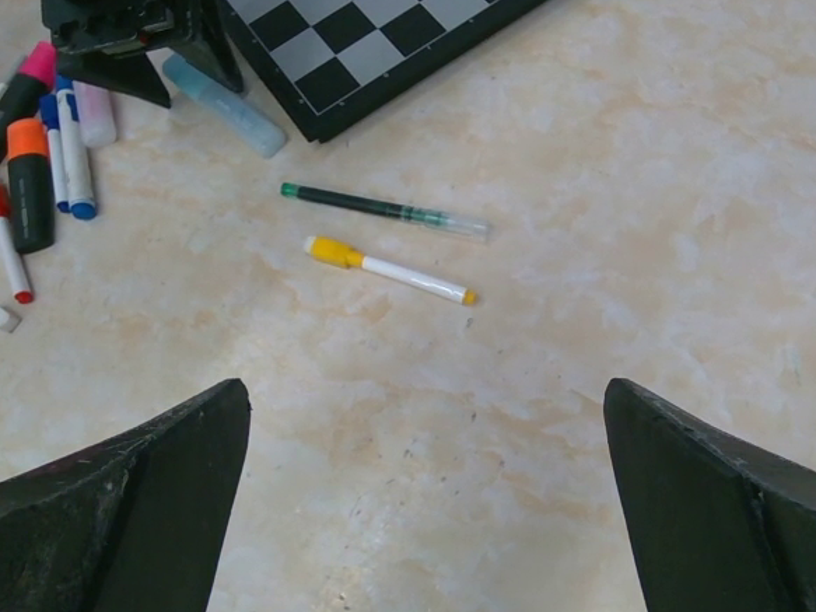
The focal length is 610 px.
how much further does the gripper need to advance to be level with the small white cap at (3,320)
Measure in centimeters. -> approx. 16.9cm
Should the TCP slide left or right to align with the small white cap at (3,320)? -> left
